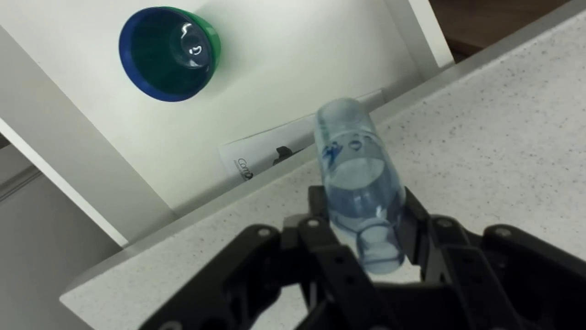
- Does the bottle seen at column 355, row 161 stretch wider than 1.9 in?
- no
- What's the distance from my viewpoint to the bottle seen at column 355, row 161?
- The depth is 0.157 m.
